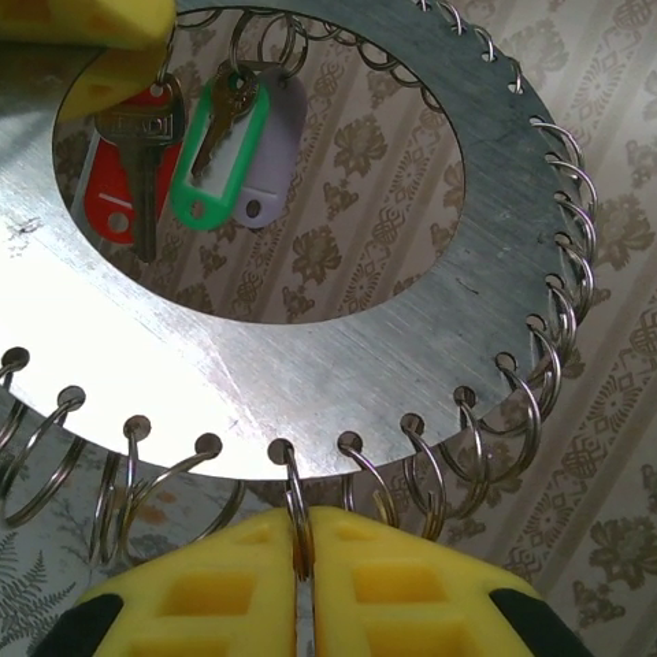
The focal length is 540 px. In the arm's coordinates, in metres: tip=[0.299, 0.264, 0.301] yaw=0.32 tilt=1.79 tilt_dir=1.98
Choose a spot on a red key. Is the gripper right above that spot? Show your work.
Red key: pixel (106, 199)
Spot straight below the gripper: (303, 531)
Offset right in the picture ≈ -0.073 m
Offset up in the picture ≈ 0.074 m
Picture right, in the arm's axes = (cos(yaw), sin(yaw)) = (cos(0.32), sin(0.32)) = (0.949, 0.315)
Picture up, in the arm's axes = (-sin(yaw), cos(yaw)) = (-0.315, 0.949)
Move = offset right × picture right + offset up × picture up = -0.073 × (0.949, 0.315) + 0.074 × (-0.315, 0.949) = (-0.093, 0.047) m
Goal = tip + move = (0.299, 0.264) + (-0.093, 0.047) = (0.206, 0.311) m
Length of the move = √((-0.093)² + 0.047²) = 0.104 m
Lined up (within 0.02 m)? 0.104 ≥ 0.02, so no
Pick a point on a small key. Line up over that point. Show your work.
Small key: pixel (233, 92)
Spot straight below the gripper: (303, 531)
Offset right in the picture ≈ -0.049 m
Offset up in the picture ≈ 0.079 m
Picture right, in the arm's axes = (cos(yaw), sin(yaw)) = (cos(0.32), sin(0.32)) = (0.949, 0.315)
Picture up, in the arm's axes = (-sin(yaw), cos(yaw)) = (-0.315, 0.949)
Move = offset right × picture right + offset up × picture up = -0.049 × (0.949, 0.315) + 0.079 × (-0.315, 0.949) = (-0.071, 0.060) m
Goal = tip + move = (0.299, 0.264) + (-0.071, 0.060) = (0.228, 0.324) m
Length of the move = √((-0.071)² + 0.060²) = 0.093 m
Lined up already (within 0.02 m)? 0.093 ≥ 0.02, so no
